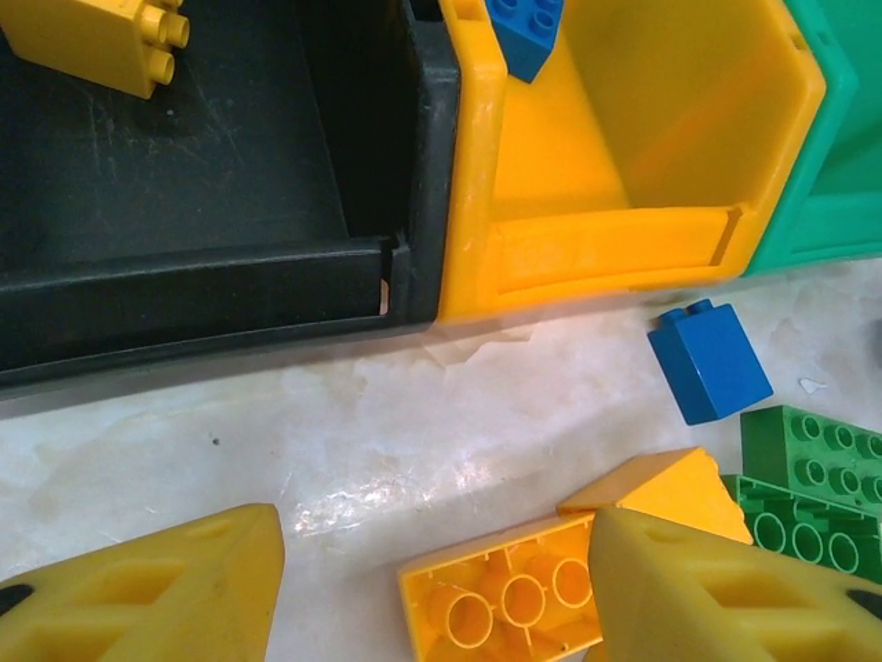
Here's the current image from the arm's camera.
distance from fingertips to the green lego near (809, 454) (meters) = 0.170
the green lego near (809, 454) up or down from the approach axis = down
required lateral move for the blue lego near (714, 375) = right
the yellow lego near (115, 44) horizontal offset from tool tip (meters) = left: 0.093
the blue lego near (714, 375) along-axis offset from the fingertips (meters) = 0.102
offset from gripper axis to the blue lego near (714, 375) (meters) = right: 0.101, down: 0.027
